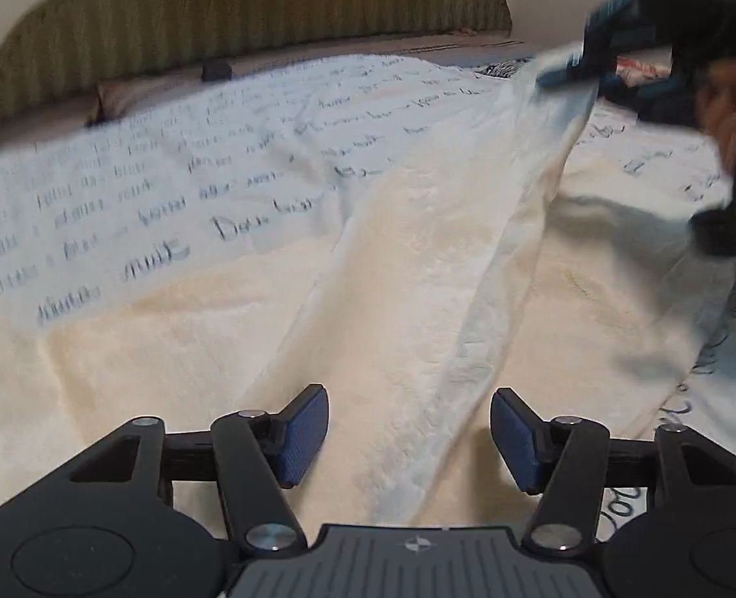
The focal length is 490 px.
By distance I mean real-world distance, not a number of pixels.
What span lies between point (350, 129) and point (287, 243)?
21.7cm

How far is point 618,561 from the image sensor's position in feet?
0.17

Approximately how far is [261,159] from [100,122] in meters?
1.00

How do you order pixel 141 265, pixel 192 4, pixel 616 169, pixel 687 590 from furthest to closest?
1. pixel 192 4
2. pixel 616 169
3. pixel 141 265
4. pixel 687 590

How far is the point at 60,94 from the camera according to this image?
108.5 centimetres

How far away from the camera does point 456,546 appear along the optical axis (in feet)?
0.20

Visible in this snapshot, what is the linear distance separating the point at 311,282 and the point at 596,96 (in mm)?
211

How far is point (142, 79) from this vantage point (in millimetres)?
1159

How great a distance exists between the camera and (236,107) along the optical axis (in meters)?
0.56

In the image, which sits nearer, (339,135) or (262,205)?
(262,205)

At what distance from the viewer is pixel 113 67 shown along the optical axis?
1152mm

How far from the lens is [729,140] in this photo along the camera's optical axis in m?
0.17

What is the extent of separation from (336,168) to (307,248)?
0.11 meters

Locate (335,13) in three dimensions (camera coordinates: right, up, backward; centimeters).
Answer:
(-13.6, 99.2, -151.1)

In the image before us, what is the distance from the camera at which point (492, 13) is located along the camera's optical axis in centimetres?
194.8

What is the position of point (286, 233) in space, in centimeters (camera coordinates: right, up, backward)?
(-4.8, 3.8, -28.3)

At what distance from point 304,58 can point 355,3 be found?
1.278 feet

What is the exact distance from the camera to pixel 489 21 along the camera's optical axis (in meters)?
1.96

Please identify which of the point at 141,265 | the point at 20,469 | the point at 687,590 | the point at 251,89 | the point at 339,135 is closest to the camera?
the point at 687,590

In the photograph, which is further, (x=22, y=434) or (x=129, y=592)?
(x=22, y=434)

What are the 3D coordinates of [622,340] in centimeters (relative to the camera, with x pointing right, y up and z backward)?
(11.2, -1.9, -19.6)

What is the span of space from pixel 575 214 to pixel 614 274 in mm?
67

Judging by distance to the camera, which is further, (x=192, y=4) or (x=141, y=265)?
(x=192, y=4)
